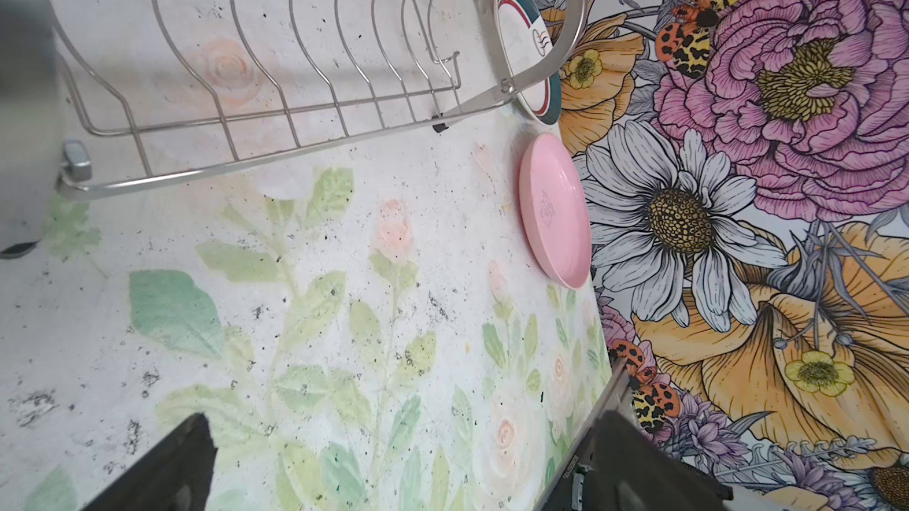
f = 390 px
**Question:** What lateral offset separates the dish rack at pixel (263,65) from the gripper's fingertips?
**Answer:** left: 0.09 m

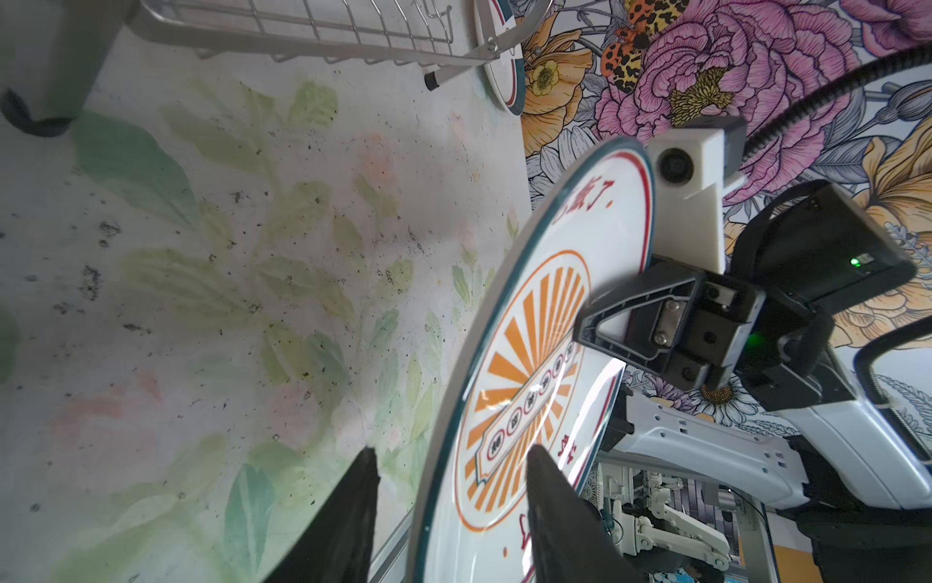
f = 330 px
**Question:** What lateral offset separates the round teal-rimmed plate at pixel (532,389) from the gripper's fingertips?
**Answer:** right: 0.03 m

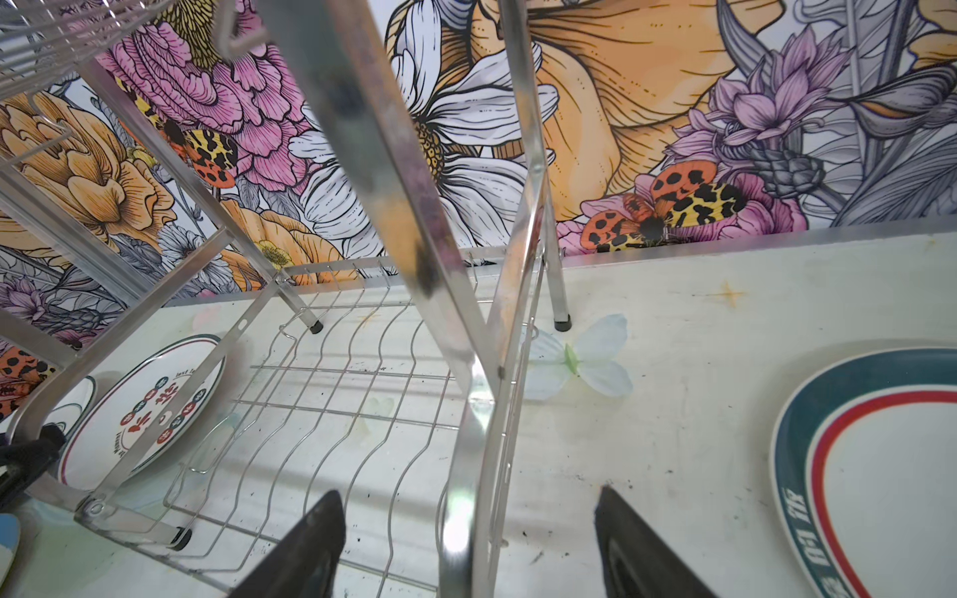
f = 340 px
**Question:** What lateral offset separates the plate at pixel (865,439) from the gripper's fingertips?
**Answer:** right: 0.23 m

